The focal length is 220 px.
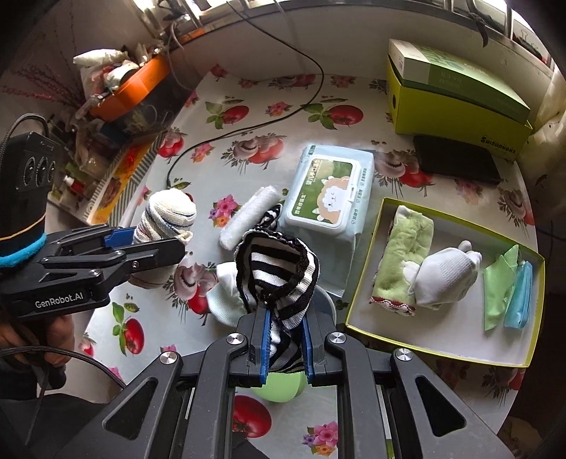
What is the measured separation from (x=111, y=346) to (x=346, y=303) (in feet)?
1.50

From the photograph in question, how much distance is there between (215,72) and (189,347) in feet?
2.01

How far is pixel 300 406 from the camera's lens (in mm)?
202

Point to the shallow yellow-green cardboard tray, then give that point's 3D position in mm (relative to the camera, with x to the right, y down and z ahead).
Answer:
(442, 348), at (184, 125, 177)

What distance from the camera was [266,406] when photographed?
211mm

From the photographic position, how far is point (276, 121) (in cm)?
38.4

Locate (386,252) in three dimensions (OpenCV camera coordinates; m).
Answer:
(0.108, 0.013, 0.207)

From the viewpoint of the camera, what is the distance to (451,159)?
0.25m

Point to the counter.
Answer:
(272, 116)

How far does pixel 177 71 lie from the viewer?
434 mm

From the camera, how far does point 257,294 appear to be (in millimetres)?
107

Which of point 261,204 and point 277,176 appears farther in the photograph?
point 277,176

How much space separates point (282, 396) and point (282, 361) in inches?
4.04

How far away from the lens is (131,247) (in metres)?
0.12

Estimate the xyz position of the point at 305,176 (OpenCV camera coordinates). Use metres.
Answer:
(0.026, -0.072, 0.235)

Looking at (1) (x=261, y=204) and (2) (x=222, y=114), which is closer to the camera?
(1) (x=261, y=204)

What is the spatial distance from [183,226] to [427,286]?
0.718 ft

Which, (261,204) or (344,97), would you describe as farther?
(344,97)

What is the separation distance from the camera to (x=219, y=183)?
1.176 ft
